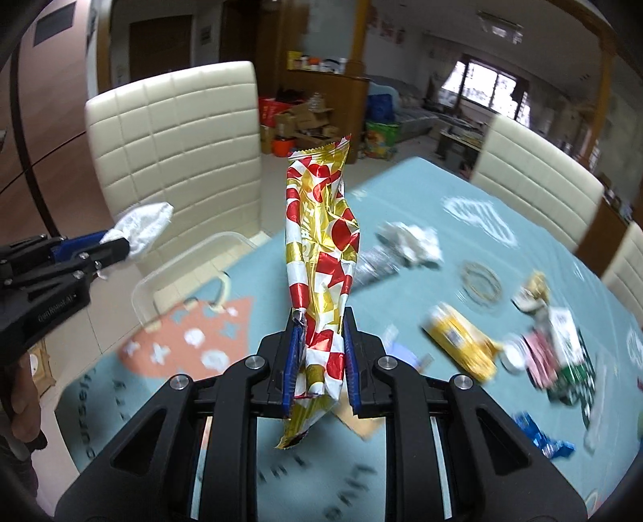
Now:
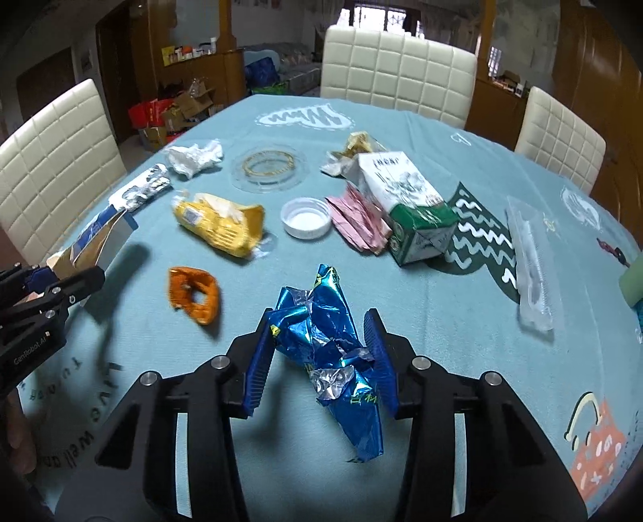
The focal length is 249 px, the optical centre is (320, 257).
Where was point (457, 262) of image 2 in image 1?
[570, 397]
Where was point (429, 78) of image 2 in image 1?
[564, 197]
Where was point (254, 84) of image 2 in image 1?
[370, 116]
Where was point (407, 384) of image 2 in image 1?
on the gripper
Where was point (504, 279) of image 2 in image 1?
[585, 412]
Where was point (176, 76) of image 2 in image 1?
[298, 83]
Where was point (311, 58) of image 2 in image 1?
[422, 104]
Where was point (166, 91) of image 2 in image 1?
[284, 95]
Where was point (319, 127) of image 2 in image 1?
[496, 238]
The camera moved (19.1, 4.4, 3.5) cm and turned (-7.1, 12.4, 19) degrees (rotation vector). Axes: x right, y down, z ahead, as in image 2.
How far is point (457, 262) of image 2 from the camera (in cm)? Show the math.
In image 1: (570, 397)
Lens distortion: too large to triangulate
Depth by eye ≈ 18.9 cm
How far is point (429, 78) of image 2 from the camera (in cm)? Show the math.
In image 1: (564, 197)
Lens distortion: too large to triangulate
Depth by eye ≈ 45.8 cm
